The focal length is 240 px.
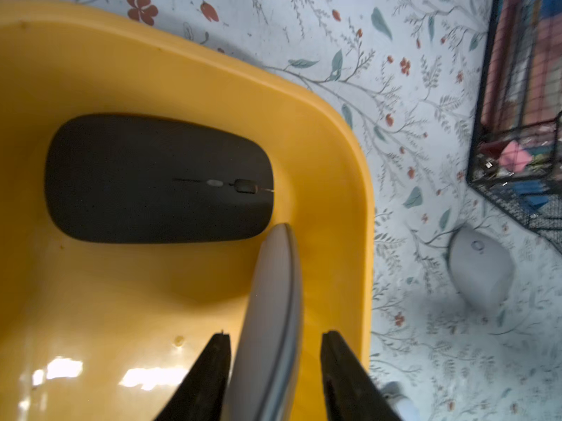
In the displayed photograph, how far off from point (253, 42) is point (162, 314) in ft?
0.556

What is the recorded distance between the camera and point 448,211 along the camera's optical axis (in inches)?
10.97

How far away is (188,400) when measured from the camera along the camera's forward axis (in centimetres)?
6.1

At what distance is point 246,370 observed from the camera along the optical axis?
0.077m

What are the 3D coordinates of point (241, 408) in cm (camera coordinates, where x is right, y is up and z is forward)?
(-1.2, -5.3, 6.8)

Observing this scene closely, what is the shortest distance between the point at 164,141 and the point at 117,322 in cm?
8.9

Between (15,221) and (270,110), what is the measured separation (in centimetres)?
11.6

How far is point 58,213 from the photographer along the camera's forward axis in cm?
9.7

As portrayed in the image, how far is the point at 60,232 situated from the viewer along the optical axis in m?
0.106

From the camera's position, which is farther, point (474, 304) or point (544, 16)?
point (544, 16)

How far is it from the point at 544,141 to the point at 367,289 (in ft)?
1.058

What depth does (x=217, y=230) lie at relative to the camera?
0.399 ft

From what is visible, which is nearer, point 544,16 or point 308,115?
point 308,115

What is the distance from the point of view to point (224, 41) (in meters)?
0.150

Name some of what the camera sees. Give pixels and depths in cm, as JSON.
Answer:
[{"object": "flat black mouse", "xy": [154, 178], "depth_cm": 10.8}]

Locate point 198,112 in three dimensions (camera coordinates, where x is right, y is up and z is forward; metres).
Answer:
(-0.039, 0.043, 0.111)

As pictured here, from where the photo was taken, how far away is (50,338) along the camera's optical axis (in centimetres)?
10.4
